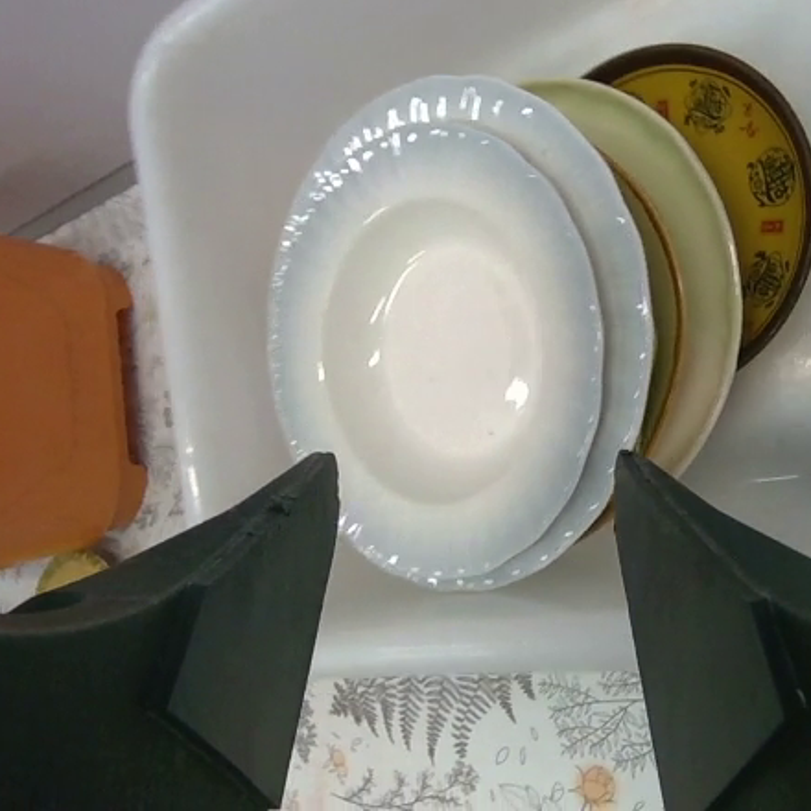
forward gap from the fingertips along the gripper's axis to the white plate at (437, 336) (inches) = 5.4
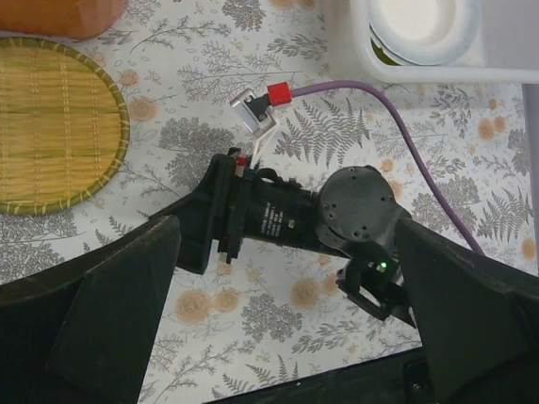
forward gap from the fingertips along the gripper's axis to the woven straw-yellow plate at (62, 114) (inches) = 8.6
